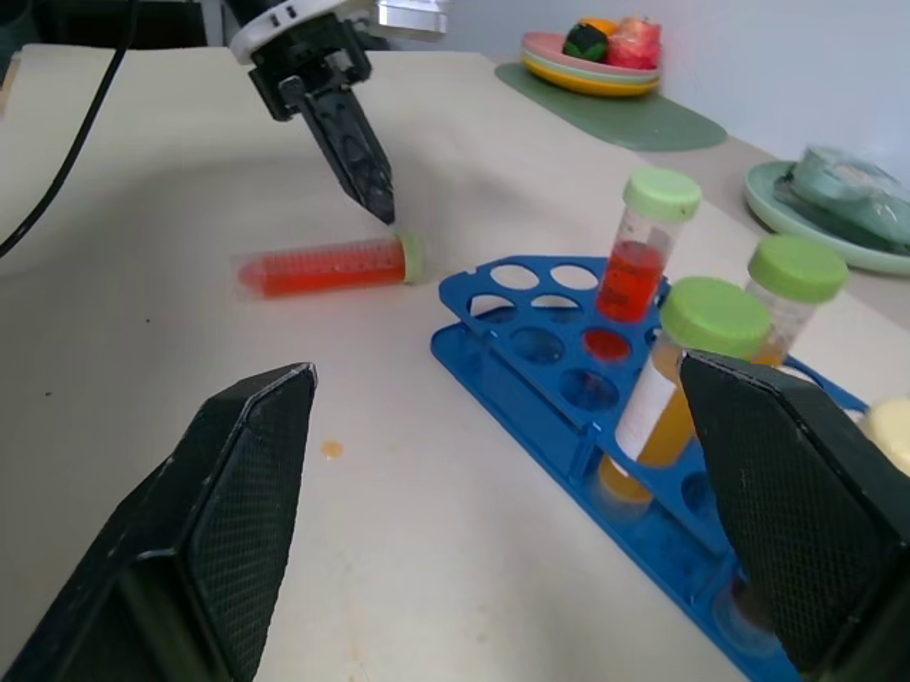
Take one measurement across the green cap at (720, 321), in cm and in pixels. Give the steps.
True size ≈ 3.3 cm
Edge pixels: (668, 295), (761, 342)
Size in pixels = √((761 − 668)² + (342 − 295)²) = 104 px
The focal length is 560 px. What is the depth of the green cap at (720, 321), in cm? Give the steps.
Distance from the camera = focal length × true size ÷ size in pixels = 560 × 3.3 ÷ 104 = 17.8 cm
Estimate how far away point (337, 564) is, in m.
0.228
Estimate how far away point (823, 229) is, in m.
0.476
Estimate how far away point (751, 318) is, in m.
0.185
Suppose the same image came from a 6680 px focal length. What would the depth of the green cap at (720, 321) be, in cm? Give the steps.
Distance from the camera = focal length × true size ÷ size in pixels = 6680 × 3.3 ÷ 104 = 212.0 cm
